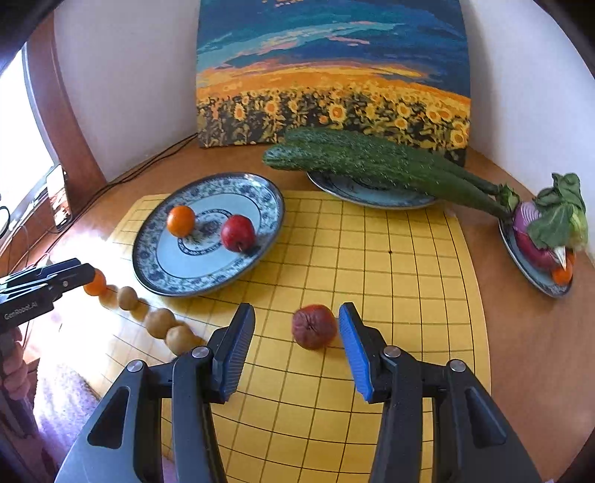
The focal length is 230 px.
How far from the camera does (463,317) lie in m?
0.14

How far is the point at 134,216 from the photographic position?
0.908ft

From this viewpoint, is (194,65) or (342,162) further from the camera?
(194,65)

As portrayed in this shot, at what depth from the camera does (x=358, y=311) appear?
162 mm

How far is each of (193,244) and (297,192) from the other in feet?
0.42

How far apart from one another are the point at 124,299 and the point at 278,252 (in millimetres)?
154

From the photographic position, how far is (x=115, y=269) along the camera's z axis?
21.4 cm

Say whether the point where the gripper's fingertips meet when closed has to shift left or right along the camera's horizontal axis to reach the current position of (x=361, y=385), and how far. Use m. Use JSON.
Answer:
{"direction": "right", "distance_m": 0.021}

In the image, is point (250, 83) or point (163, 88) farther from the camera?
point (163, 88)

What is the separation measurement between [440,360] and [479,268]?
4.16 inches

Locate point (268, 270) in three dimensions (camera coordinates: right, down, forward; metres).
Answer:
(-0.025, 0.018, 0.194)

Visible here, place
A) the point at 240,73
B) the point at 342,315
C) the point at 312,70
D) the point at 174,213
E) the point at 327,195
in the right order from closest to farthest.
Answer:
the point at 342,315, the point at 174,213, the point at 327,195, the point at 312,70, the point at 240,73

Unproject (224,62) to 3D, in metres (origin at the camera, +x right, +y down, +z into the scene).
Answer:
(-0.134, -0.339, 0.296)

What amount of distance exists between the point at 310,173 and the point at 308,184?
0.03 m

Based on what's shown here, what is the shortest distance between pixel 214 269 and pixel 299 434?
0.15 meters

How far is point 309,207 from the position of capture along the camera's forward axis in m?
0.24

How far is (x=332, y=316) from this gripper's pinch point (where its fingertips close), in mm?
22

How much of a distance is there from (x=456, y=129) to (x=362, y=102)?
0.508 ft

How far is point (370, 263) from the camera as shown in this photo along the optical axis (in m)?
0.19

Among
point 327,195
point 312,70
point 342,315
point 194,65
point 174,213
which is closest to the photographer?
point 342,315

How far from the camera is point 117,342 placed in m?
0.15

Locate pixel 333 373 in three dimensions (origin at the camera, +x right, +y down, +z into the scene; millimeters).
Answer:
(23, 82, 134)

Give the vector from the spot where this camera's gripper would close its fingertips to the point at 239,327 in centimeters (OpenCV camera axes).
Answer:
(-2.6, -0.3, -3.8)

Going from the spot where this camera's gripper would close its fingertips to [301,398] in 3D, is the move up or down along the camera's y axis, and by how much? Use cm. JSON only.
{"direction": "down", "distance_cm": 6.1}

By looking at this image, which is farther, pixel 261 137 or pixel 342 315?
pixel 261 137

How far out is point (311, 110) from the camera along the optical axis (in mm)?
313

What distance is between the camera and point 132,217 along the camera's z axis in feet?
0.91
